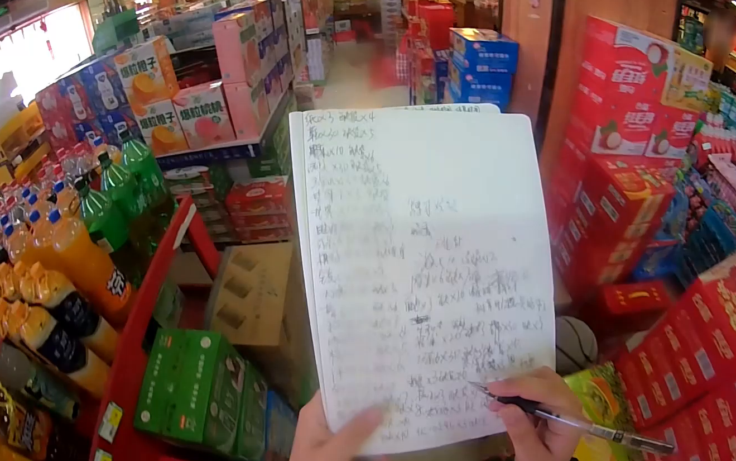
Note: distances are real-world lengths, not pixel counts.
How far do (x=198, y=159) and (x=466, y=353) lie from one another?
1.914 meters

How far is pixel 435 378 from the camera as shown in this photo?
0.235 metres

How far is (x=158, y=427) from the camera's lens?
0.550 metres

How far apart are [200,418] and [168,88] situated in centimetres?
156.0

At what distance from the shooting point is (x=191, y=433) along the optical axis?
550 mm

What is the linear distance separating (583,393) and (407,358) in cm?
71.6

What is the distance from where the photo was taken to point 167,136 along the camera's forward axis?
159.9 centimetres

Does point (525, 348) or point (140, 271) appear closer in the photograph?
point (525, 348)

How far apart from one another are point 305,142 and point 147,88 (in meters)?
1.737

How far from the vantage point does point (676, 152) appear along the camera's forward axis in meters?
0.890

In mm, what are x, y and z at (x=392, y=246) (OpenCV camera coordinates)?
(17, 11, 233)

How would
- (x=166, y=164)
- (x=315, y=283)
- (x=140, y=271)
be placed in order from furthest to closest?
(x=166, y=164) > (x=140, y=271) > (x=315, y=283)

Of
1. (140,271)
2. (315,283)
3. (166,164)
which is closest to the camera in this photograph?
(315,283)

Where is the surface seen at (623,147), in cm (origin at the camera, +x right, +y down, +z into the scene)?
(90.7, -28.5, 94.0)

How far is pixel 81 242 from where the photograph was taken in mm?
546

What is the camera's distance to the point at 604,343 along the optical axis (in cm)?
134.5

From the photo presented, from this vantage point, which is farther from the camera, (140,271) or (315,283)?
(140,271)

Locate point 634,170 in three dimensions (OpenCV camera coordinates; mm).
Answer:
(881, -187, 866)

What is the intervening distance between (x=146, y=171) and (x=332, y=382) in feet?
2.879

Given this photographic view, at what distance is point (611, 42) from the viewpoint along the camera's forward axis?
72.1 centimetres

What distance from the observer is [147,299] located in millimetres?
716

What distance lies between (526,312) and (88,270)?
805 millimetres
